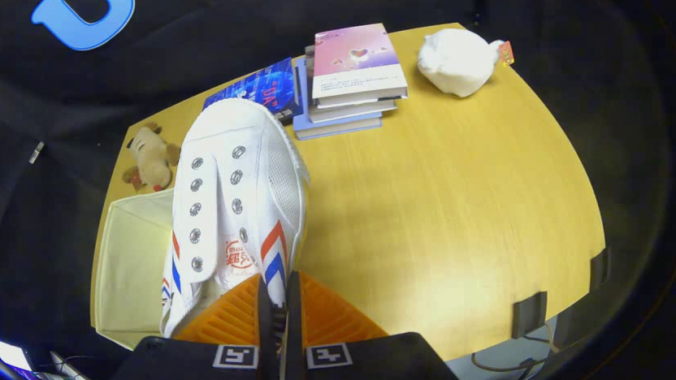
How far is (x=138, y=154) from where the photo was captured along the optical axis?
53.2cm

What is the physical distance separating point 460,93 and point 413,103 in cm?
10.0

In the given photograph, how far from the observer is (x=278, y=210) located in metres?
0.140

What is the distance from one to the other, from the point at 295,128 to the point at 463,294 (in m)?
0.434

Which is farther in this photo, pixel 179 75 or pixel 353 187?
pixel 179 75

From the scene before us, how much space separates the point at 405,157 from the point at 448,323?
0.314 meters

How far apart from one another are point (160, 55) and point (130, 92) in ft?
0.694

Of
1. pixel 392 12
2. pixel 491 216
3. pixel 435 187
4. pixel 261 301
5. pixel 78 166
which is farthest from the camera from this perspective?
pixel 78 166

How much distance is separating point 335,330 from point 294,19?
0.772 meters

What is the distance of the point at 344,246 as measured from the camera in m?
0.406

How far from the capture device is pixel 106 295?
0.890 feet

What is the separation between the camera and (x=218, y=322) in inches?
3.43

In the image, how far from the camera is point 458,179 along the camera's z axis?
1.334 ft

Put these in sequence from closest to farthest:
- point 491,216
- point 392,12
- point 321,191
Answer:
point 491,216
point 321,191
point 392,12

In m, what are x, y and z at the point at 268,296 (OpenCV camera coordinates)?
(-0.031, 0.060, 0.117)

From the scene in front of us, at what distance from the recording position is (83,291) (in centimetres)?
61.4

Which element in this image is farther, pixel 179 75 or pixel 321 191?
pixel 179 75

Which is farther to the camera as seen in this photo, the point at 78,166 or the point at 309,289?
the point at 78,166

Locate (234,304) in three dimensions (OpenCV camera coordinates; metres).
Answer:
(-0.043, 0.061, 0.103)

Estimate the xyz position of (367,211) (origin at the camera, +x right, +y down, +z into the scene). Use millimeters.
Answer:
(48, 39, 422)

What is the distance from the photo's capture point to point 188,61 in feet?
1.980

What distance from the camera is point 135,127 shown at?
28.40 inches

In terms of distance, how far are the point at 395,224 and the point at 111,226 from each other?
45.3 cm
